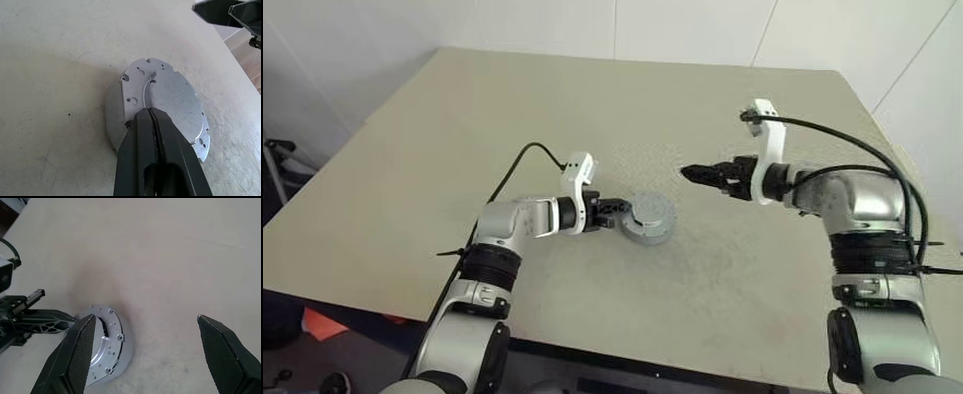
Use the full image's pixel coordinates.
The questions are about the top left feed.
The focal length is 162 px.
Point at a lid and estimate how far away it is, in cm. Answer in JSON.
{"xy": [171, 95], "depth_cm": 12.6}
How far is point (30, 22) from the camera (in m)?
0.12
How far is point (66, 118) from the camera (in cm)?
10.9
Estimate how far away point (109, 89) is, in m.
0.13
